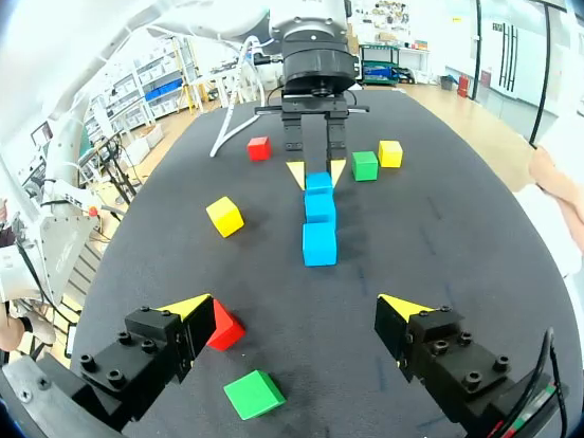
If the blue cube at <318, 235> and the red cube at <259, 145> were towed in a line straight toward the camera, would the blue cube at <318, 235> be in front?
Yes
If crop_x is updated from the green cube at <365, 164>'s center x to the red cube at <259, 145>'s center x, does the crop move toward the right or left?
Left
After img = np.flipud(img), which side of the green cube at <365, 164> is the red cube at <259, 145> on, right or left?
Left
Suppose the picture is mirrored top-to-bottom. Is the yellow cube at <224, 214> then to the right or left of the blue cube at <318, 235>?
Left
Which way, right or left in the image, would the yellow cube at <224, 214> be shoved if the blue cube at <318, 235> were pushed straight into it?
Left
